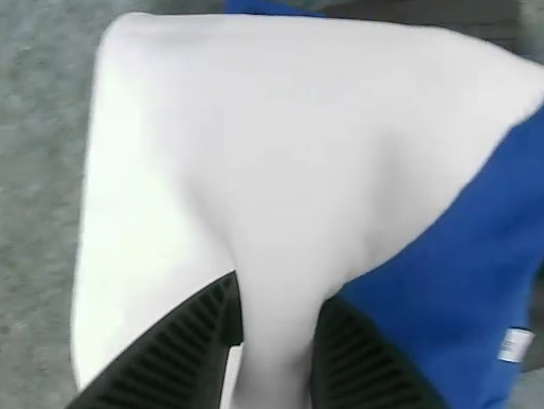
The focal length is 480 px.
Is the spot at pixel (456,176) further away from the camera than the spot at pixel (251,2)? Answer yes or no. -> no
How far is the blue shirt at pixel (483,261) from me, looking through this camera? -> Close to 17.3 centimeters.
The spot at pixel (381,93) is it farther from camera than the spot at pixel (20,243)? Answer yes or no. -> no
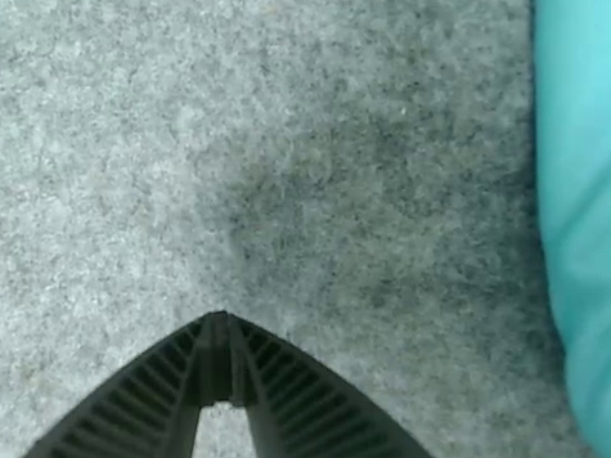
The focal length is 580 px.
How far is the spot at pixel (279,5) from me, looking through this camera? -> Close to 14.3 centimeters.
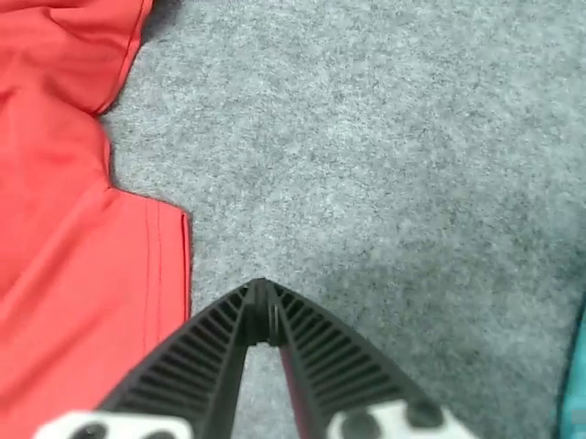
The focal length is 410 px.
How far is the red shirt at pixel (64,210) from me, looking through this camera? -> Close to 19.1 centimeters.
